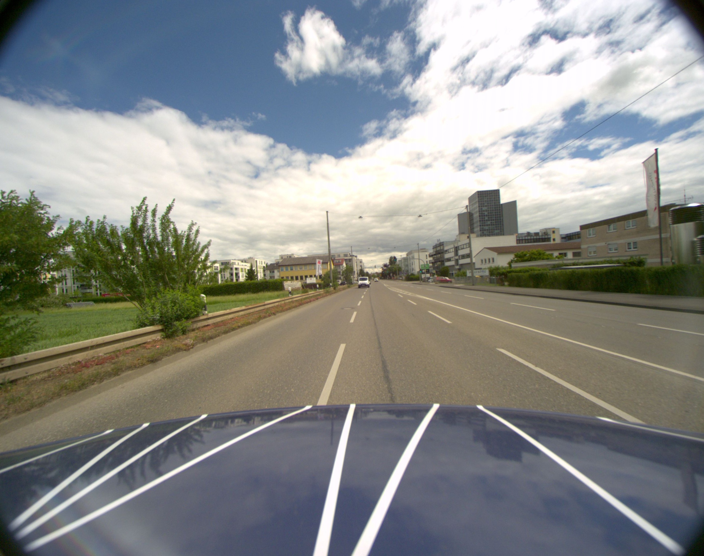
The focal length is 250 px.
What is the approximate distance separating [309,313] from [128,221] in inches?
312

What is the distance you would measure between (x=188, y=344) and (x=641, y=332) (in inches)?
459

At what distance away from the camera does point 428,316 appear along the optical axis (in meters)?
10.3

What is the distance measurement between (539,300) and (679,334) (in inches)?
337

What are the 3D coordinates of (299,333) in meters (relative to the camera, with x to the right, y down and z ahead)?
(-1.71, 1.68, 7.91)

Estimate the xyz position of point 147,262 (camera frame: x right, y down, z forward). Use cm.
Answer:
(-531, -46, 638)

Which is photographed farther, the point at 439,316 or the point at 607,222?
the point at 607,222

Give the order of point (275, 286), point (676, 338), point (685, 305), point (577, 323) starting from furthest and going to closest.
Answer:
point (275, 286)
point (685, 305)
point (577, 323)
point (676, 338)

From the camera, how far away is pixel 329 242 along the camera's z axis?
32.0 m

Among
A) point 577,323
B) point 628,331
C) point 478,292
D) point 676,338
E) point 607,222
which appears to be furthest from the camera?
point 607,222

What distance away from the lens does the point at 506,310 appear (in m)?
11.5

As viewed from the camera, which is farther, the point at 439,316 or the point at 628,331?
the point at 439,316

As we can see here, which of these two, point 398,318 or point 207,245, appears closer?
point 207,245

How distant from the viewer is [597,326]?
7540 mm

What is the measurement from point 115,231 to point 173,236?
139cm

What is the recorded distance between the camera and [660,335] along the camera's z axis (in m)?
6.24

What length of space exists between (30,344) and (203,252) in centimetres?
427

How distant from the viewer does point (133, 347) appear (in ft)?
16.0

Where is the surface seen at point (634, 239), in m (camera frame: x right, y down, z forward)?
(37.16, -5.43, 32.72)

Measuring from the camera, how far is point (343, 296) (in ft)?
83.3

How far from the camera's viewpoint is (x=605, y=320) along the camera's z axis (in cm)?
830

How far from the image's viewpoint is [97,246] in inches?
215

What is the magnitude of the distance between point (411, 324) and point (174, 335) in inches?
269
